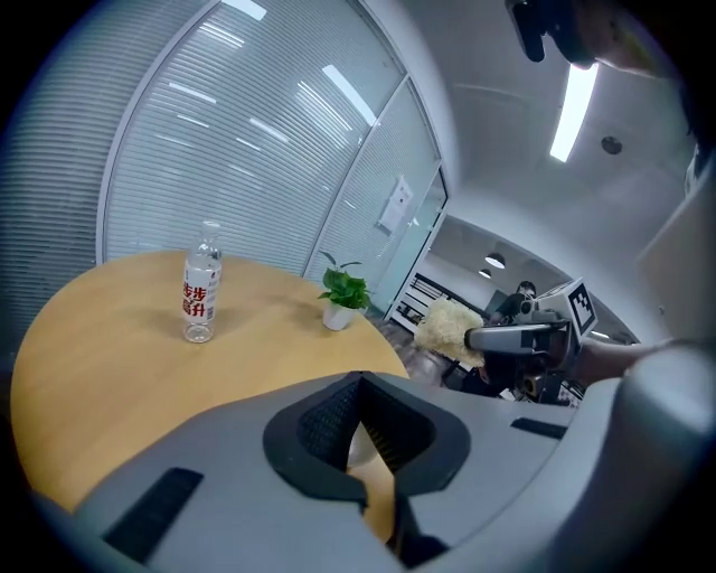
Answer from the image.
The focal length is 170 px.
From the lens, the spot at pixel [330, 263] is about 124.1 cm away.
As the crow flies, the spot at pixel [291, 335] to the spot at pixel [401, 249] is 187.6 cm.
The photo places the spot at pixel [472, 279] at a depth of 367.1 cm.
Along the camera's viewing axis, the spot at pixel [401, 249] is 204.4 cm out.
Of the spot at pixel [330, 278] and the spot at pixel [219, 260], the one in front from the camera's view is the spot at pixel [219, 260].
